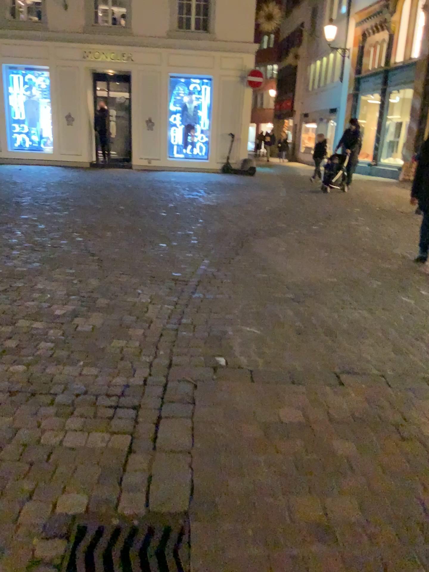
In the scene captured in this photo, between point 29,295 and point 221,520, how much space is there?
2541mm

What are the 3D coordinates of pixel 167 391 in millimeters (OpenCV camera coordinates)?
(-236, 570, 2422)

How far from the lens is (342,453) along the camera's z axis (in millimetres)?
1966

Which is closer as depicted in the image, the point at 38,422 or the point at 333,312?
the point at 38,422

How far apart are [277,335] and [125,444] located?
141cm

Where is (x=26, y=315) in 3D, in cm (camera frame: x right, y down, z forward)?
(-128, 24, 324)

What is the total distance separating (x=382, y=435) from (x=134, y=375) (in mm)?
1277

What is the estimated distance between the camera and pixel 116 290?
381 centimetres

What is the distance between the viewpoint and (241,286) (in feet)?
13.4

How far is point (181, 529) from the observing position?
1586 millimetres

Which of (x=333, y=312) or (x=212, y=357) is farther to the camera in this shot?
(x=333, y=312)

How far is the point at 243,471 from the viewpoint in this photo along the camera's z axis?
1.85 meters

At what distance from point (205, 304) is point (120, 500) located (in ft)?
6.76

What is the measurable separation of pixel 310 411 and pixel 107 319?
159 cm

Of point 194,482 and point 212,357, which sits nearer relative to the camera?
point 194,482

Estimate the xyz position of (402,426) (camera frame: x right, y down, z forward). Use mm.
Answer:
(860, 671, 2158)

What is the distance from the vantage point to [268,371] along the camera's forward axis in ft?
8.68

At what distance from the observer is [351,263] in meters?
4.80

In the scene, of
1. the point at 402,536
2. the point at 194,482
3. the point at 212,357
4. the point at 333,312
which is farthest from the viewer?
the point at 333,312

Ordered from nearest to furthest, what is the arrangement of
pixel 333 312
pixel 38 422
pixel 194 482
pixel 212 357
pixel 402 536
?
pixel 402 536
pixel 194 482
pixel 38 422
pixel 212 357
pixel 333 312

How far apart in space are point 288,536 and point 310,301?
234 centimetres

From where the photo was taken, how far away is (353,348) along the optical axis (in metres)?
2.94

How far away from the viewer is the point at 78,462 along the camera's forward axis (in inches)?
73.6
